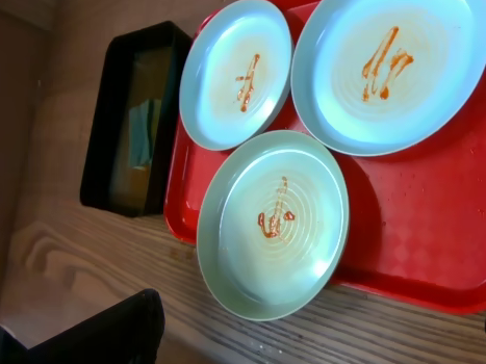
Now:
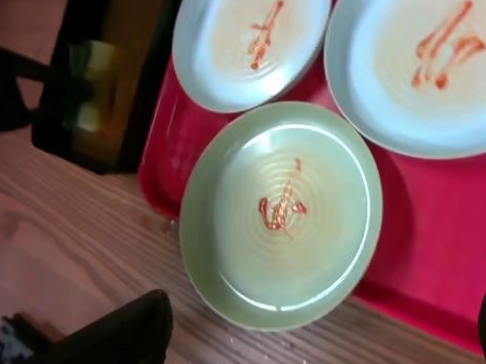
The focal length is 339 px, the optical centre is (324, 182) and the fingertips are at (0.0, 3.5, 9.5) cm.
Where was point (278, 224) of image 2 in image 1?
[274, 232]
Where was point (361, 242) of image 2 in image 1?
[339, 235]
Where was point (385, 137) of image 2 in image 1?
[348, 146]
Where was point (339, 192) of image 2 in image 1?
[318, 198]
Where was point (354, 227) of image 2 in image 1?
[333, 224]
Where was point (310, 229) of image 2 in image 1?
[299, 232]
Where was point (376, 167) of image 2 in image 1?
[341, 172]
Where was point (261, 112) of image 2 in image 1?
[250, 144]
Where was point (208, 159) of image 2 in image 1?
[214, 189]
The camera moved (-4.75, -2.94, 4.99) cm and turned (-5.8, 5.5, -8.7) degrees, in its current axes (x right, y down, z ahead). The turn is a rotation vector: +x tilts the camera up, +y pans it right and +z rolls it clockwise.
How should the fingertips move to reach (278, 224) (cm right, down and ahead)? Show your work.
Same point in image 1: (274, 232)
Lens distortion: small
Corrected for the turn = (274, 232) rotated by (5.8, -5.5, 8.7) degrees = (236, 187)
Shift in x = 236 - 278 = -42 px
Pixels from centre = 236 - 324 = -88 px
Depth = (focal length * move right - pixels from centre * move ahead) / shift = (339 * (-4.75) - (-88) * 4.99) / (-42) = (-1610.25 - (-439.12)) / (-42) = -1171.13 / (-42) = 27.9 cm
Right of the camera = (x - centre x) * depth / focal length = (278 - 324) * 27.9 / 339 = -3.8 cm
Down from the camera = (y - centre y) * depth / focal length = (224 - 182) * 27.9 / 339 = 3.5 cm
Offset = (right, down, depth) - fingertips = (-3.8, 3.5, 27.9) - (0.0, 3.5, 9.5) = (-3.8, 0.0, 18.4) cm
Between the fingers? no
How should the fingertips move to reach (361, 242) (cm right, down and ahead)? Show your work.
Same point in image 1: (339, 235)
Lens distortion: small
Corrected for the turn = (339, 235) rotated by (5.8, -5.5, 8.7) degrees = (301, 200)
Shift in x = 301 - 361 = -60 px
Pixels from centre = 301 - 324 = -23 px
Depth = (focal length * move right - pixels from centre * move ahead) / shift = (339 * (-4.75) - (-23) * 4.99) / (-60) = (-1610.25 - (-114.77)) / (-60) = -1495.48 / (-60) = 24.9 cm
Right of the camera = (x - centre x) * depth / focal length = (361 - 324) * 24.9 / 339 = 2.7 cm
Down from the camera = (y - centre y) * depth / focal length = (242 - 182) * 24.9 / 339 = 4.4 cm
Offset = (right, down, depth) - fingertips = (2.7, 4.4, 24.9) - (0.0, 3.5, 9.5) = (2.7, 0.9, 15.4) cm
Between the fingers? no
